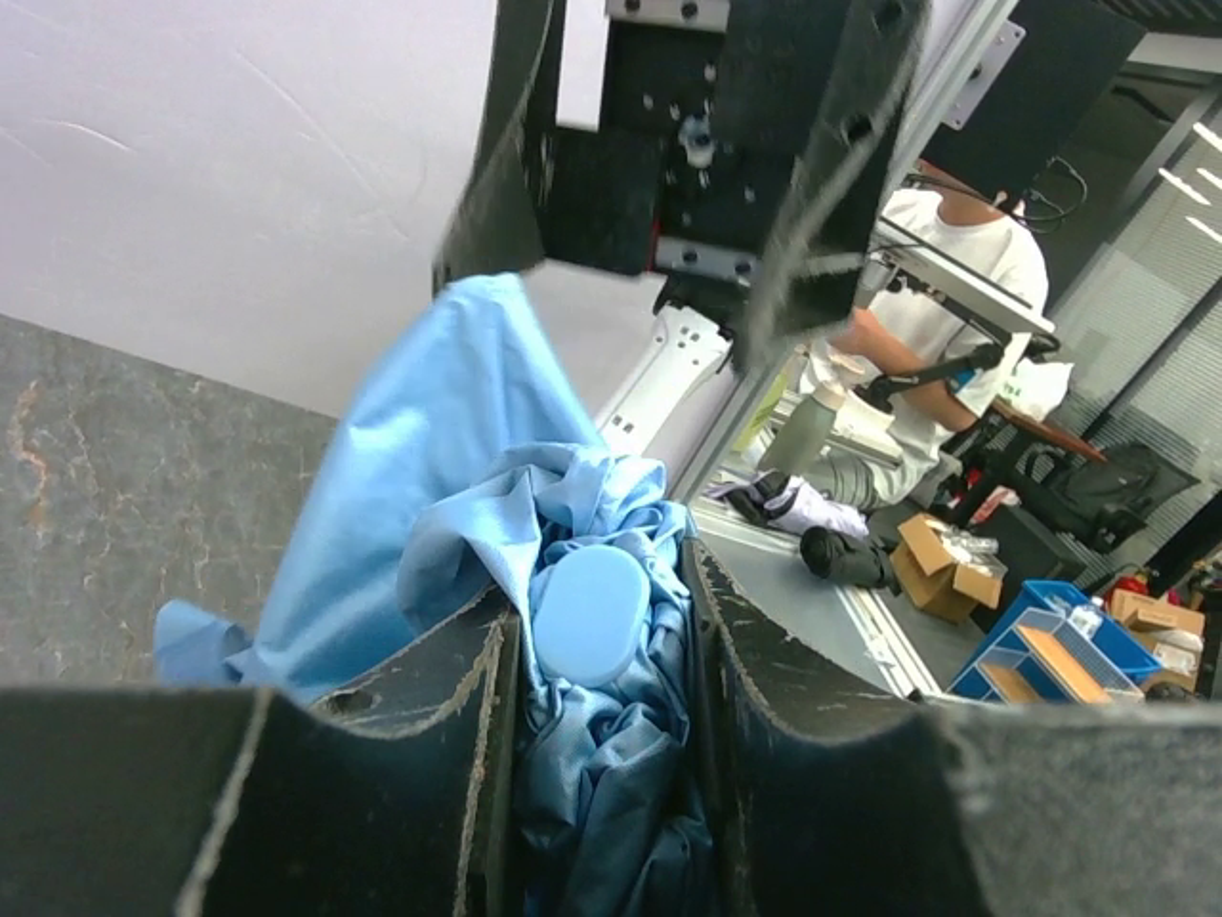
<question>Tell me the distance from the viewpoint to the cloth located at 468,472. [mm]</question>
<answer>145 mm</answer>
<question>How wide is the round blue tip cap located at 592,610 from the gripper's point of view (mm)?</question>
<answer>15 mm</answer>
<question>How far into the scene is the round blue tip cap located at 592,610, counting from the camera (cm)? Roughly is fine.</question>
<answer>10 cm</answer>
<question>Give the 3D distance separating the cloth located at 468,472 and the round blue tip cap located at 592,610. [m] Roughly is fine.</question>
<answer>0.05 m</answer>
